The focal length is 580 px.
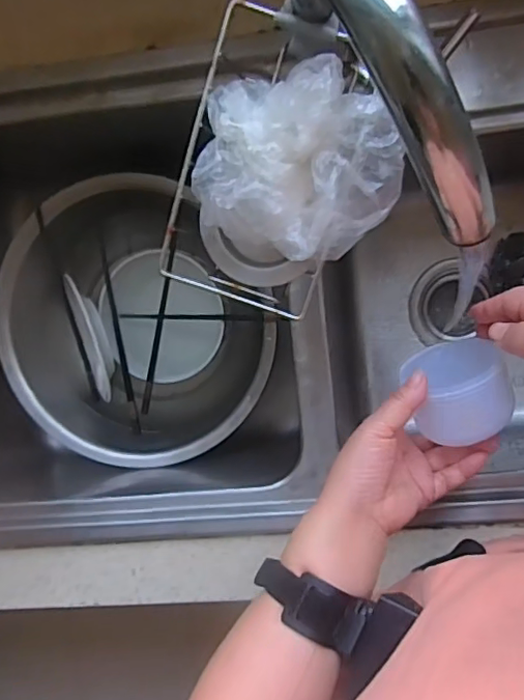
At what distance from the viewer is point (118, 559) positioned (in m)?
0.562

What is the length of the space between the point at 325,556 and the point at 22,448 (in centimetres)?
48.7

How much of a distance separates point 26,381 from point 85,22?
14.78 inches

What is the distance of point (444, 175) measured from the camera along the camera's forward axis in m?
0.213

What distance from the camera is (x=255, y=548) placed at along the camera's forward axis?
1.746ft

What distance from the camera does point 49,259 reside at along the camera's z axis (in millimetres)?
698

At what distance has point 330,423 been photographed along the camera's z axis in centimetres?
51.7

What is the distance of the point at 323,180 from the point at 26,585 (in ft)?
1.584

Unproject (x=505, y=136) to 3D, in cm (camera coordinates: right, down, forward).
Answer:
(26.2, -22.3, 60.9)

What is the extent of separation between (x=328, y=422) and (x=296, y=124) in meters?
0.269

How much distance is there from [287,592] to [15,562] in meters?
0.338

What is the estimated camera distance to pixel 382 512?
384mm

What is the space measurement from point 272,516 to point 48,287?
1.250ft

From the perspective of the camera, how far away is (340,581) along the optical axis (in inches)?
14.41

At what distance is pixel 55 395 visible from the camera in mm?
723

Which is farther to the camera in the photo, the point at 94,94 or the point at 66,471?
the point at 66,471

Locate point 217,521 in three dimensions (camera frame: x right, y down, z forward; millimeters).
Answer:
(-37, 161, 541)

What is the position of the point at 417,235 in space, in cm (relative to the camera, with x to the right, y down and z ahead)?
(19.4, -13.6, 70.5)

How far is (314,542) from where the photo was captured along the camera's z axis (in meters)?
0.375
